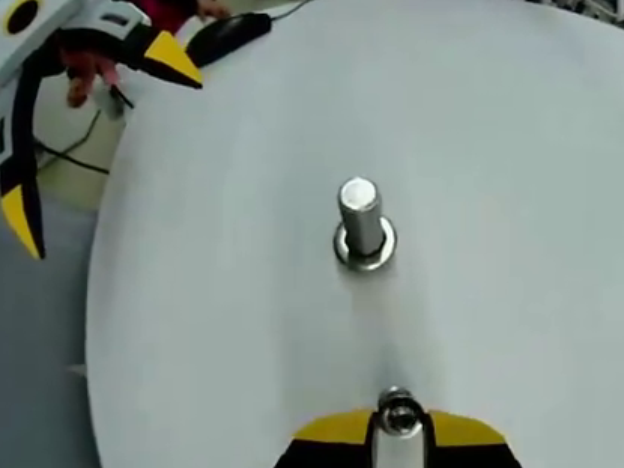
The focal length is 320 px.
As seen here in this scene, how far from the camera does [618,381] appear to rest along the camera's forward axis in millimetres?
118

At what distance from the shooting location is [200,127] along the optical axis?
0.28 m

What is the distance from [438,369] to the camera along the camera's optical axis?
15.7 cm

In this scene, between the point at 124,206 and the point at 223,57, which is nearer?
the point at 124,206

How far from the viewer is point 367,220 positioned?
141mm

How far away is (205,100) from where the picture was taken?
0.975ft

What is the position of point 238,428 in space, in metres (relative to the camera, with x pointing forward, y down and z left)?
(0.168, 0.115, 0.052)

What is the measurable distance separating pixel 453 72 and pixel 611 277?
22.2cm

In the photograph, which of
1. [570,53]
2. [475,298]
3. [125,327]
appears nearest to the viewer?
[475,298]

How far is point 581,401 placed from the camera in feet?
0.40

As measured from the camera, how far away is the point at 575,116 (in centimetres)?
20.8

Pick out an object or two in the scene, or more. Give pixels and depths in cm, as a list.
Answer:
- large upright bolt [363,224]: 14.4 cm
- small washer [400,416]: 11.4 cm

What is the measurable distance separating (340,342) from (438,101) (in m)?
0.20

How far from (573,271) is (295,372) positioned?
0.632 ft

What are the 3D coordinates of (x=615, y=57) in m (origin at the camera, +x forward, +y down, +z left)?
(0.240, -0.277, -0.388)

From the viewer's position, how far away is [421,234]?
0.19m

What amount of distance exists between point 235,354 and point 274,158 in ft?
0.47

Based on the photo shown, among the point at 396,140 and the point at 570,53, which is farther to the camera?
the point at 570,53
